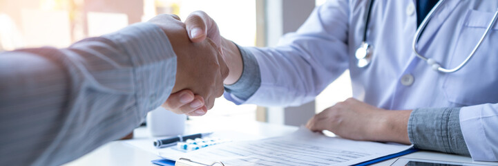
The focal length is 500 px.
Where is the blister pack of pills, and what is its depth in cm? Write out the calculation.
Location: (199, 143)
Endpoints: (176, 146), (231, 140)
Size in pixels = √((231 - 176)² + (146 - 140)²) = 55 px
True size ≈ 8.7 cm
Depth = focal length × true size / size in pixels = 500 × 8.7 / 55 = 79.1 cm
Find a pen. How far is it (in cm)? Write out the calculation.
Location: (177, 140)
Endpoints: (154, 144), (212, 132)
Size in pixels = √((212 - 154)² + (144 - 132)²) = 59 px
True size ≈ 9.7 cm
Depth = focal length × true size / size in pixels = 500 × 9.7 / 59 = 82.2 cm
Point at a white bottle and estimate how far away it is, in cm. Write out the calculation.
Location: (165, 122)
Endpoints: (147, 120), (184, 125)
Size in pixels = √((184 - 147)² + (125 - 120)²) = 37 px
True size ≈ 7.0 cm
Depth = focal length × true size / size in pixels = 500 × 7.0 / 37 = 94.6 cm
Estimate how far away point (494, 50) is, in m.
0.80
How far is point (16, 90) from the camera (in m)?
0.45
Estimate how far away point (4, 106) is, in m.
0.44
